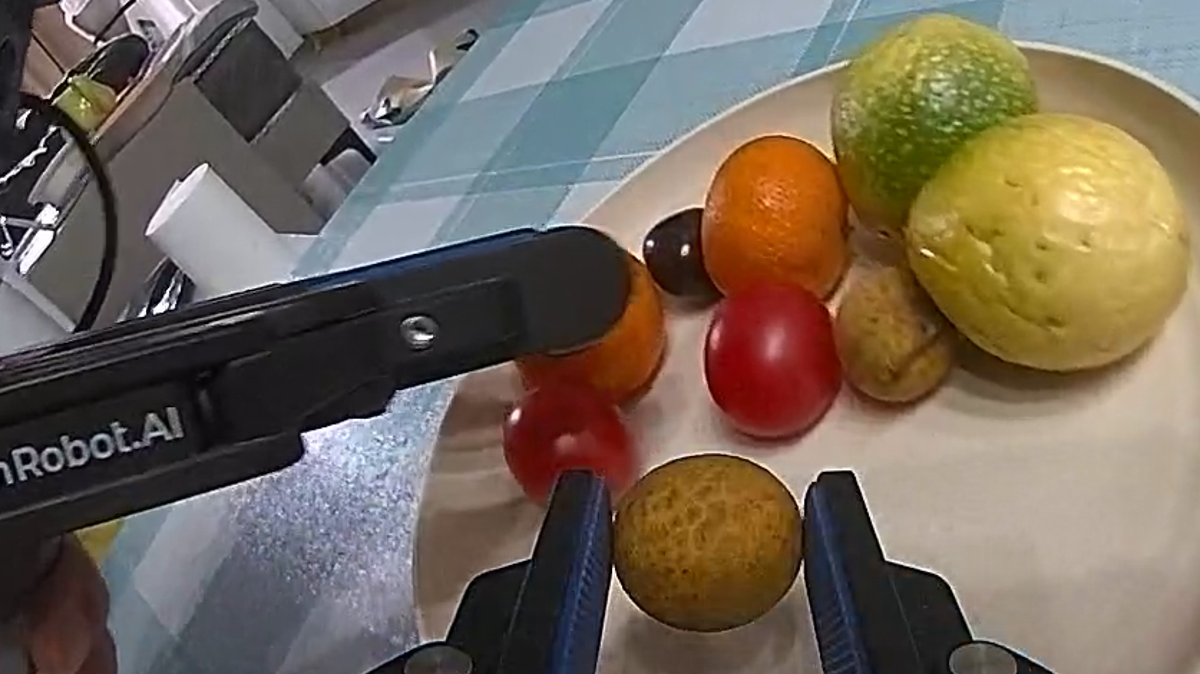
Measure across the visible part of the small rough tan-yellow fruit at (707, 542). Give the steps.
Physical size ≈ 2.5 cm
Endpoints: (707, 453), (707, 633)
Size in the image = 633 - 453 = 180 px
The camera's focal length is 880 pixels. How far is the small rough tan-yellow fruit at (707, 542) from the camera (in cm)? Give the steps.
Distance from the camera = focal length × physical size / size in the image = 880 × 2.5 / 180 = 12.2 cm
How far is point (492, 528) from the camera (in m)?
0.186
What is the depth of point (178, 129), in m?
1.007
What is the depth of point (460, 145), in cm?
37.8
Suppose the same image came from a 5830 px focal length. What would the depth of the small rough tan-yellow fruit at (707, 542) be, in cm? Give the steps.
Distance from the camera = focal length × physical size / size in the image = 5830 × 2.5 / 180 = 81.0 cm
